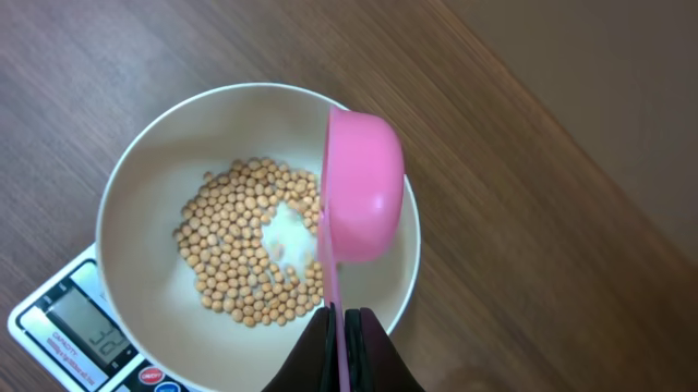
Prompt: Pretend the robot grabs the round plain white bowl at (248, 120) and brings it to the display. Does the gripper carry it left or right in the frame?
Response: left

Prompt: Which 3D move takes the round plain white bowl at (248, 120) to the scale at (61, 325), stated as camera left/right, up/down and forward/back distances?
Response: left 117 millimeters, then down 130 millimeters, then back 5 millimeters

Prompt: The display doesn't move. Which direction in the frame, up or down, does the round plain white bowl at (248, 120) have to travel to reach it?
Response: down

